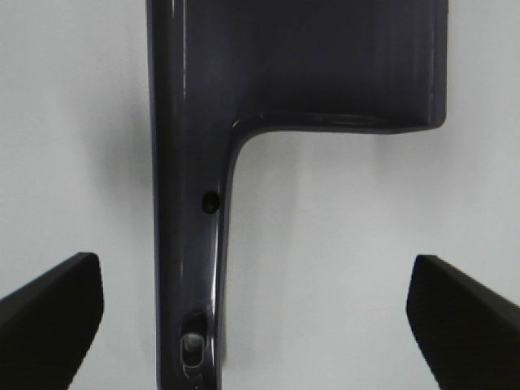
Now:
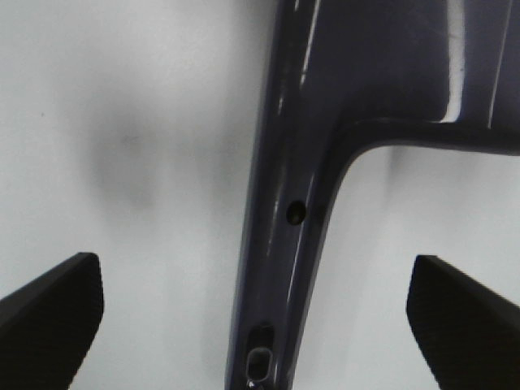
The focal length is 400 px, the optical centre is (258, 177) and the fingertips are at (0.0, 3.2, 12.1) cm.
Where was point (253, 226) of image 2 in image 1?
[159, 217]
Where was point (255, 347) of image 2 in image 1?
[185, 333]
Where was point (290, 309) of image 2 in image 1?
[216, 295]
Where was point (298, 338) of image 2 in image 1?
[222, 323]
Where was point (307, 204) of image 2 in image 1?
[219, 193]
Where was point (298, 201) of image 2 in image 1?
[211, 191]
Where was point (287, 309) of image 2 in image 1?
[214, 296]
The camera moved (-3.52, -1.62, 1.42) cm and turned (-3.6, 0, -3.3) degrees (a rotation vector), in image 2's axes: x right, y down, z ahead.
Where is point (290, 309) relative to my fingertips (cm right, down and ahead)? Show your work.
Same point in image 1: (216, 295)
Lens distortion: small
With the camera's turn undone = (216, 295) rotated by (3.6, 0, 3.3) degrees = (211, 266)
Shift in x = 211 − 290 = -79 px
Pixels from centre = 211 − 258 = -47 px
Depth = (focal length × move right − pixels from centre × move ahead) ÷ shift = (400 × (-3.52) − (-47) × 1.42) ÷ (-79) = (-1408 − (-66.74)) ÷ (-79) = -1341.26 ÷ (-79) = 17.0 cm
Right of the camera = (x − centre x) × depth ÷ focal length = (290 − 258) × 17.0 ÷ 400 = 1.4 cm
Down from the camera = (y − centre y) × depth ÷ focal length = (309 − 177) × 17.0 ÷ 400 = 5.6 cm
Offset = (right, down, depth) − fingertips = (1.4, 5.6, 17.0) − (0.0, 3.2, 12.1) = (1.4, 2.4, 4.9) cm
Between the fingers? no
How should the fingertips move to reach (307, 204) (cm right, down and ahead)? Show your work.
Same point in image 1: (219, 193)
Lens distortion: small
With the camera's turn undone = (219, 193) rotated by (3.6, 0, 3.3) degrees = (219, 166)
Shift in x = 219 − 307 = -88 px
Pixels from centre = 219 − 258 = -39 px
Depth = (focal length × move right − pixels from centre × move ahead) ÷ shift = (400 × (-3.52) − (-39) × 1.42) ÷ (-88) = (-1408 − (-55.38)) ÷ (-88) = -1352.62 ÷ (-88) = 15.4 cm
Right of the camera = (x − centre x) × depth ÷ focal length = (307 − 258) × 15.4 ÷ 400 = 1.9 cm
Down from the camera = (y − centre y) × depth ÷ focal length = (204 − 177) × 15.4 ÷ 400 = 1.0 cm
Offset = (right, down, depth) − fingertips = (1.9, 1.0, 15.4) − (0.0, 3.2, 12.1) = (1.9, -2.2, 3.3) cm
Between the fingers? no
